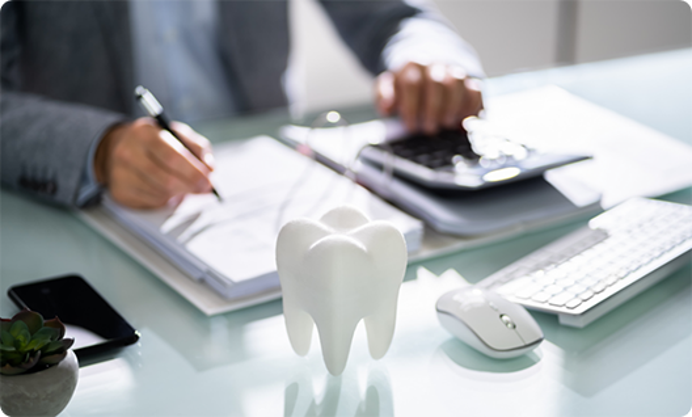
Input: Hey, how wide's the black pen (mm)? Leave out the unit.
Output: 10
Input: Sanity check: how long is the black pen really (mm)? Leave out the unit.
Output: 139
Input: Let me know the length of the document at column 249, row 215. [mm] Leave out the unit.
Output: 272
Input: So how far away from us is the computer mouse at column 489, row 323 in this picture (mm)? Leave out the unit.
Output: 743
